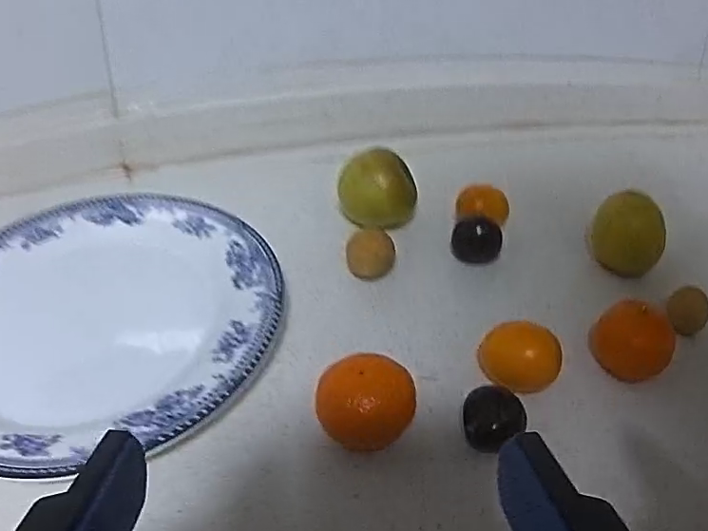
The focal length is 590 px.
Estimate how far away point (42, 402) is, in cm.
25.2
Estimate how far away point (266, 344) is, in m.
0.266
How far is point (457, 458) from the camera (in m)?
0.230
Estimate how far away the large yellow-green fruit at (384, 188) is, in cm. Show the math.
Real span ≈ 4.6 cm
Endpoints: (337, 188), (415, 188)
Span in pixels = 415 - 337 = 78 px
Distance = focal length * real span / span in pixels = 590 * 4.6 / 78 = 34.8 cm
